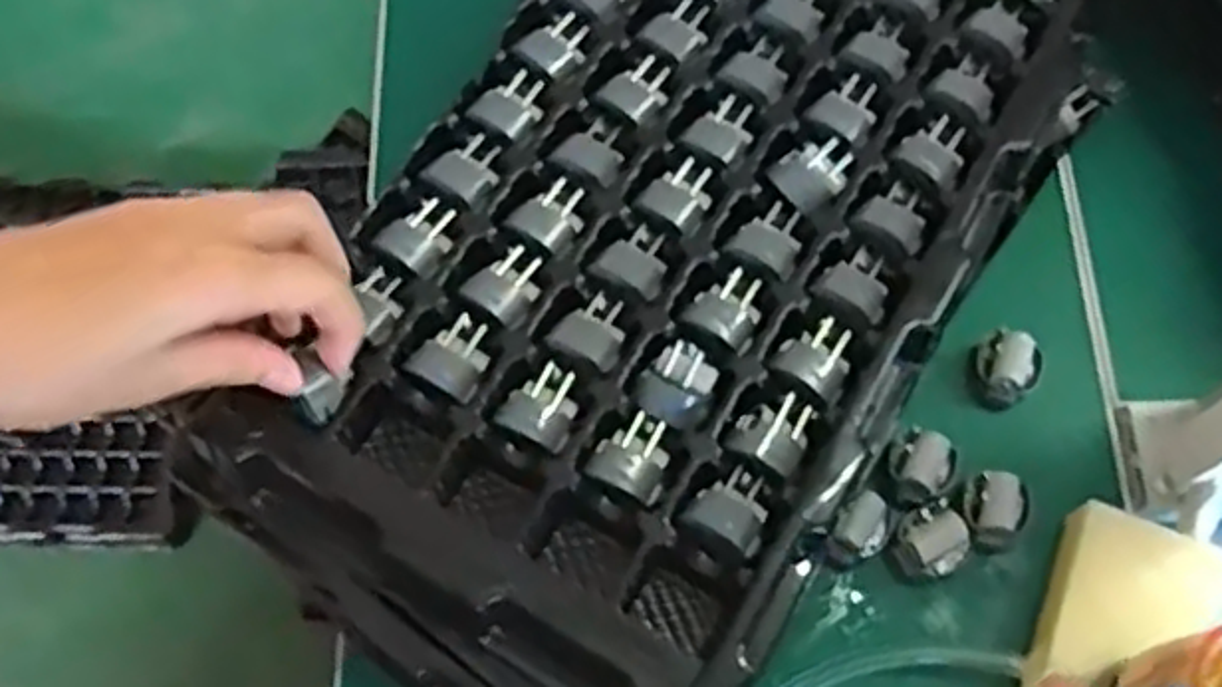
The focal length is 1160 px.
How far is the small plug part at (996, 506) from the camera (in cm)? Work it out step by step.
Endpoints: (994, 470), (994, 553)
True size ≈ 3.0 cm
Size in the image = 553 - 470 = 83 px
Distance = focal length * true size / size in the image = 1160 * 3.0 / 83 = 41.9 cm
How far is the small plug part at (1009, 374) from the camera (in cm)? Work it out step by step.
Endpoints: (1004, 327), (1004, 409)
True size ≈ 3.1 cm
Size in the image = 409 - 327 = 82 px
Distance = focal length * true size / size in the image = 1160 * 3.1 / 82 = 43.9 cm
